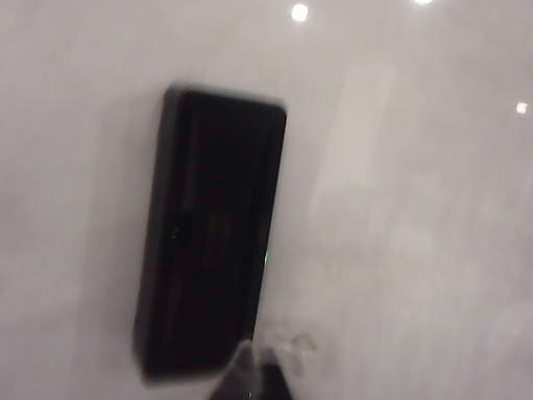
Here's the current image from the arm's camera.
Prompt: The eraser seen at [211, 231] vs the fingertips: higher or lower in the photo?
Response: Higher.

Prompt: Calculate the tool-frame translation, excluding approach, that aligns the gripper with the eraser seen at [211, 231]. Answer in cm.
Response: Left 3.3 centimeters and down 4.8 centimeters.

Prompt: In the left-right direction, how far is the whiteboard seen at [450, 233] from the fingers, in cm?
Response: Right 10.1 centimeters.

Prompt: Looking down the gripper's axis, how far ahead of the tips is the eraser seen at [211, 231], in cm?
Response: 11.0 centimeters.

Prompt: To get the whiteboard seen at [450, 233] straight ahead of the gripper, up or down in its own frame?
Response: Down.

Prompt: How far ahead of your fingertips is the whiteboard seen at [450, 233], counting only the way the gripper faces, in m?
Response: 0.178 meters.

